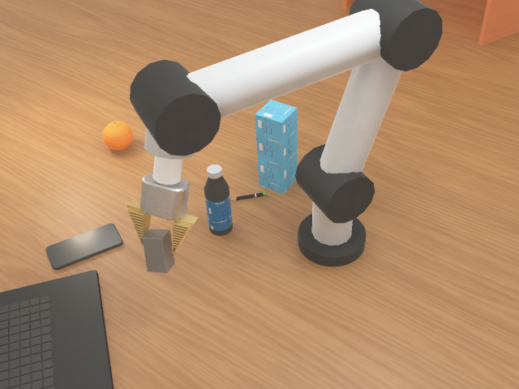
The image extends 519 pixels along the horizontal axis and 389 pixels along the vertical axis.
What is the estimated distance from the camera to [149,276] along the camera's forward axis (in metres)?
1.244

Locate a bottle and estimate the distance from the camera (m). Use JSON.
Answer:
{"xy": [217, 202], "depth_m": 1.259}

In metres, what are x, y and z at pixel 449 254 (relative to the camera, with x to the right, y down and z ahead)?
(0.387, 0.123, 1.255)

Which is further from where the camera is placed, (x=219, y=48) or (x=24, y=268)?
(x=219, y=48)

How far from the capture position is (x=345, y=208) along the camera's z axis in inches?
45.37

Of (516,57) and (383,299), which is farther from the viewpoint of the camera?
(516,57)

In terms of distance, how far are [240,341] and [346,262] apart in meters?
0.274

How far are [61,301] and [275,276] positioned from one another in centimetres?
41.8

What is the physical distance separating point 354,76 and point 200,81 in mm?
281

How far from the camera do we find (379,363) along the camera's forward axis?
1.073 meters

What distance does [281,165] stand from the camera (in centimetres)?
136.0

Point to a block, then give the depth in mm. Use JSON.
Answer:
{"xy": [158, 250], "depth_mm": 1047}

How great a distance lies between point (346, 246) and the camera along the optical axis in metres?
1.236

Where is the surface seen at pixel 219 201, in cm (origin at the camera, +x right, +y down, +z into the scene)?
(-8.2, 1.4, 125.8)

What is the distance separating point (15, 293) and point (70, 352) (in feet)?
0.644

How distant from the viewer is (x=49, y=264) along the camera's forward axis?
1.281 m

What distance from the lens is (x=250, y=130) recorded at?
5.284 feet

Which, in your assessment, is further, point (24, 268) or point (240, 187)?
point (240, 187)

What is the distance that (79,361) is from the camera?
1086 mm
